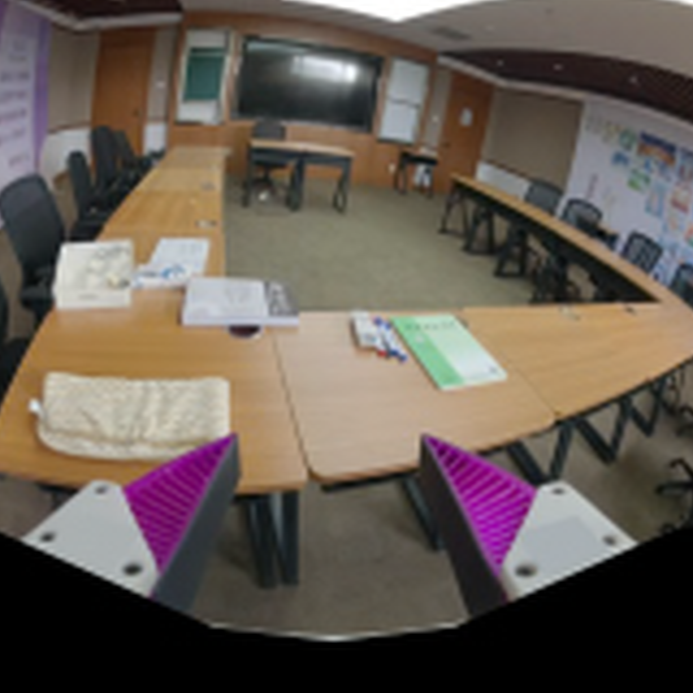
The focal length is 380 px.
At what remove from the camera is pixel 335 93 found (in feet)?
16.586

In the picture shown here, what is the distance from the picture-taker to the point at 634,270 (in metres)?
2.361

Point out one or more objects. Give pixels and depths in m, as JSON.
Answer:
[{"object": "green folder", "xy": [452, 352], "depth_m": 0.918}, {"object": "cream towel", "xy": [136, 413], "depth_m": 0.560}, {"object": "grey box", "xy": [227, 301], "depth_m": 0.897}, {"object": "wooden table", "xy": [283, 387], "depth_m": 0.729}, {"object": "screen", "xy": [305, 80], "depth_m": 4.772}]

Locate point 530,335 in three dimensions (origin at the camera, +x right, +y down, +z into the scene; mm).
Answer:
(573, -20, 1085)

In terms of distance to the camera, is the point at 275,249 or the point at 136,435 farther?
the point at 275,249

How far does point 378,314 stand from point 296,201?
3551mm

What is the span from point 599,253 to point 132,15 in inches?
258.35

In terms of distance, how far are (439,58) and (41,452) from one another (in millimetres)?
7350

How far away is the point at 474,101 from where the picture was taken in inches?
231.38

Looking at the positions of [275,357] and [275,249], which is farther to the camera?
[275,249]

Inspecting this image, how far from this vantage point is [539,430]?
30.22 inches

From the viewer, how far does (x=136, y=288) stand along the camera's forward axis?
0.903 m

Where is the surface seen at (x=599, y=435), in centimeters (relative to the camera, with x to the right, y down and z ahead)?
(145.6, 56.4, 178.2)

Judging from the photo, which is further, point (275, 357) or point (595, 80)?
point (595, 80)

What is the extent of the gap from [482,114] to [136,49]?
641.0 cm

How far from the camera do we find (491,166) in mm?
6572

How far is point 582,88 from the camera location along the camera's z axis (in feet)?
12.928

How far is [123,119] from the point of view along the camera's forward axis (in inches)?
167.91
